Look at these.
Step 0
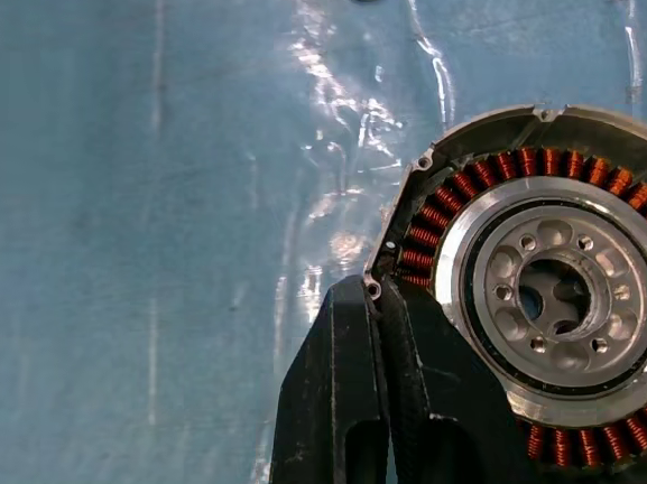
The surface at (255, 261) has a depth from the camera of 15.0 centimetres.
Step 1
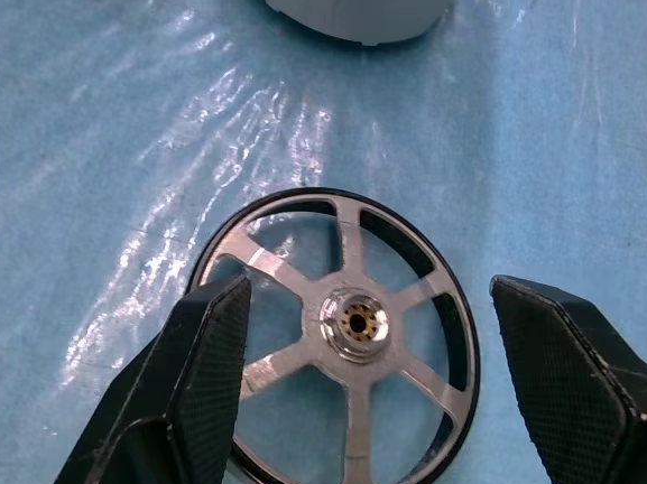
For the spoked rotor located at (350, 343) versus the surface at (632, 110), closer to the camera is the spoked rotor located at (350, 343).
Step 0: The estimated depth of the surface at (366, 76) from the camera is 16.6 centimetres.
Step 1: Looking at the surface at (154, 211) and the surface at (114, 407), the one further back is the surface at (154, 211).
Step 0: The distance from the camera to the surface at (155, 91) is 17.7 centimetres.
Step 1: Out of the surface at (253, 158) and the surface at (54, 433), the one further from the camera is the surface at (253, 158).
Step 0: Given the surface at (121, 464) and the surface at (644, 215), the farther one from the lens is the surface at (121, 464).
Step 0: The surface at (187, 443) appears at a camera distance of 13.9 centimetres.
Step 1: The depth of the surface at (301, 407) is 12.4 centimetres.
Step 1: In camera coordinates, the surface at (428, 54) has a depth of 17.3 centimetres.
